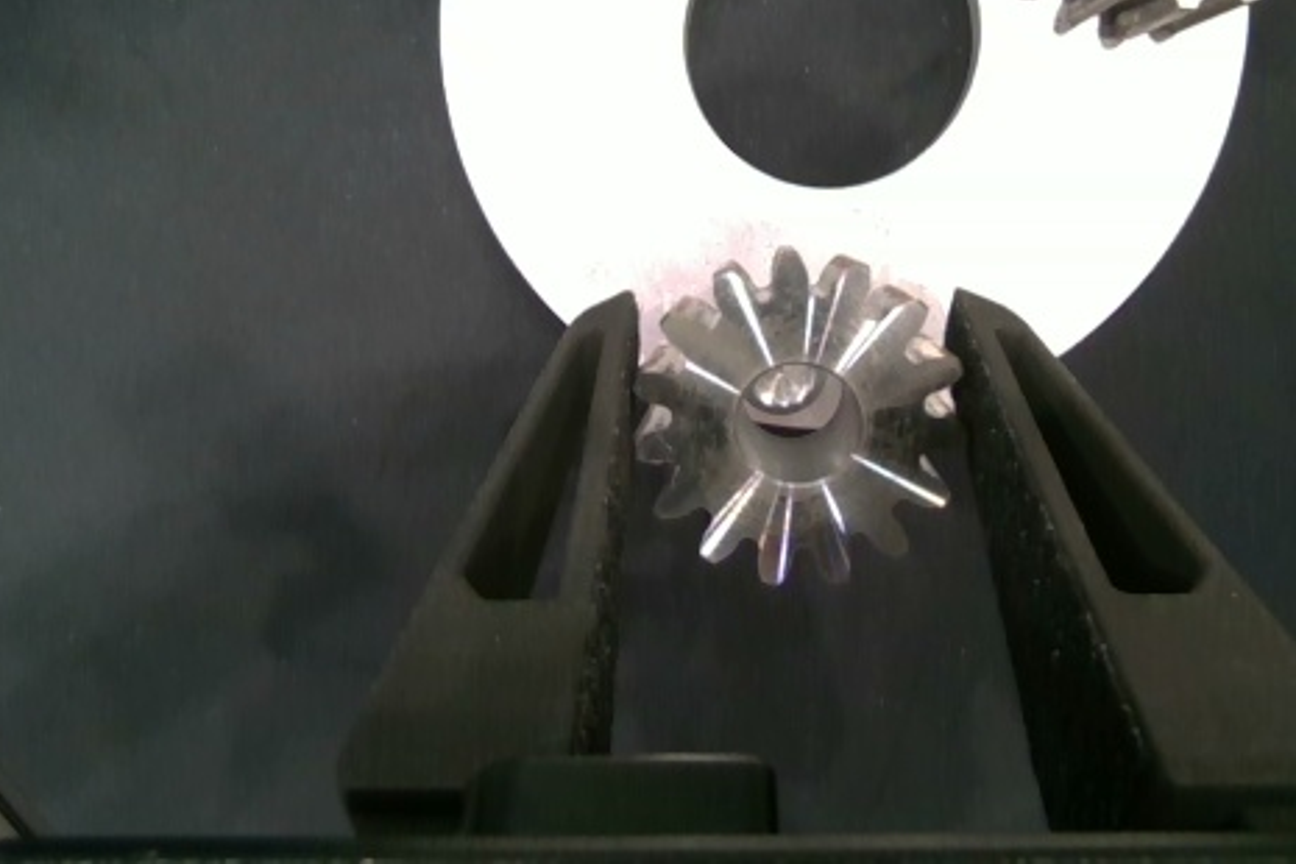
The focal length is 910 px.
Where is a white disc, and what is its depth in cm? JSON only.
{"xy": [1038, 207], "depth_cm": 15.6}
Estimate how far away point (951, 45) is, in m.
0.16
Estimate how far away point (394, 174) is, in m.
0.17
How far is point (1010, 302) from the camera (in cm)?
15.9
